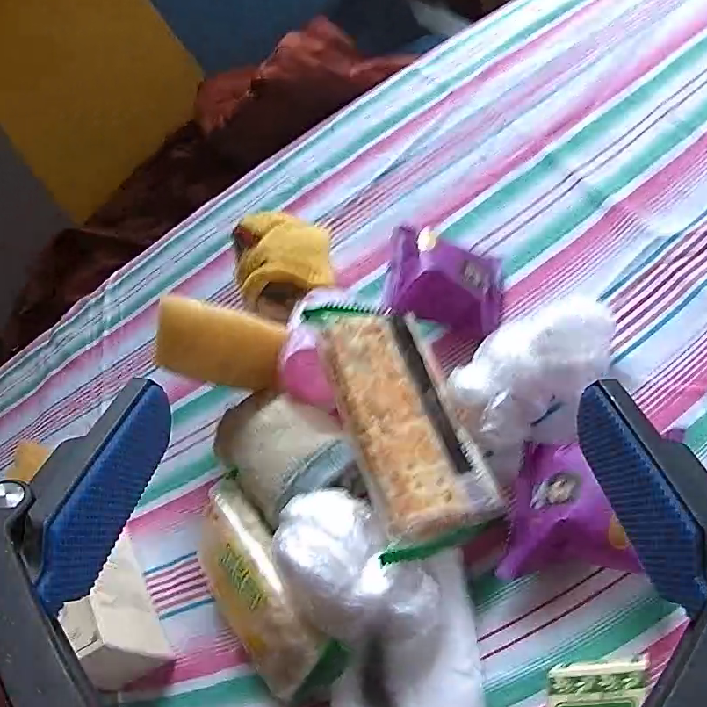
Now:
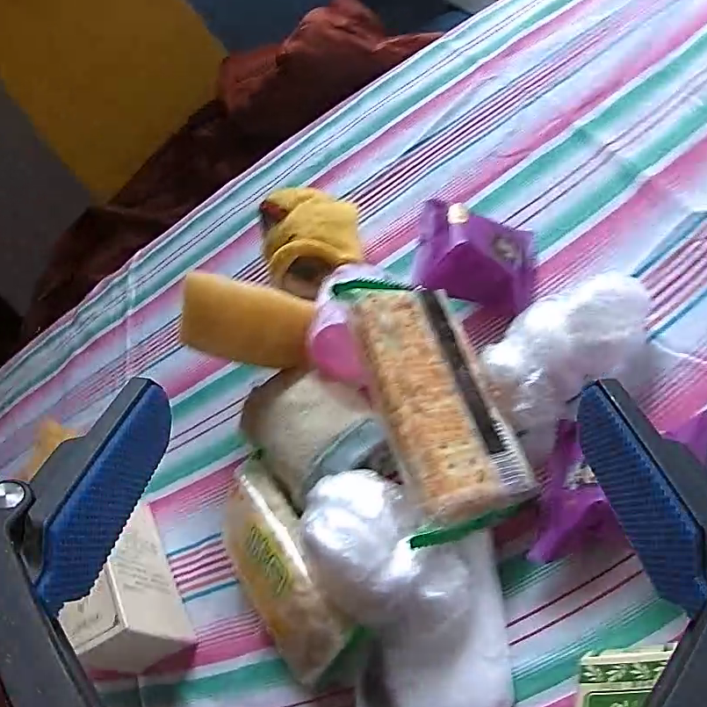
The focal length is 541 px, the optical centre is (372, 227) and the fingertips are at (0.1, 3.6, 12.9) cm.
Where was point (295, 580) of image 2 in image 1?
[269, 597]
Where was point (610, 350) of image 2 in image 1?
[575, 373]
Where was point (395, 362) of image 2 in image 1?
[364, 385]
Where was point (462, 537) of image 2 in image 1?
[430, 554]
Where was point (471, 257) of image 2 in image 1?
[439, 283]
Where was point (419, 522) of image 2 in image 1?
[388, 539]
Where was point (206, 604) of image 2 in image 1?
[183, 622]
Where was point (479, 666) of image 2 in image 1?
[451, 679]
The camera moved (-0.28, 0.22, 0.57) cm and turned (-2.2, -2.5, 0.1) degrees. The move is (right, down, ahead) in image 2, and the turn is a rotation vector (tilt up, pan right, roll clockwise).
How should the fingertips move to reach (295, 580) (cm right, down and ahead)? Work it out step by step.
Same point in image 1: (269, 597)
Lens distortion: too large to triangulate
Depth by eye ~ 17.6 cm
Right of the camera ~ -3.0 cm
Down from the camera ~ 13.7 cm
Offset = (right, down, depth) - fingertips = (-3.0, 13.7, 17.6) - (0.1, 3.6, 12.9) = (-3.1, 10.1, 4.7) cm
Between the fingers? no
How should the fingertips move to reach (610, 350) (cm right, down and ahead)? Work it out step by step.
Same point in image 1: (575, 373)
Lens distortion: too large to triangulate
Depth by eye ~ 18.5 cm
Right of the camera ~ 8.9 cm
Down from the camera ~ 4.6 cm
Offset = (right, down, depth) - fingertips = (8.9, 4.6, 18.5) - (0.1, 3.6, 12.9) = (8.8, 1.0, 5.6) cm
Between the fingers? no
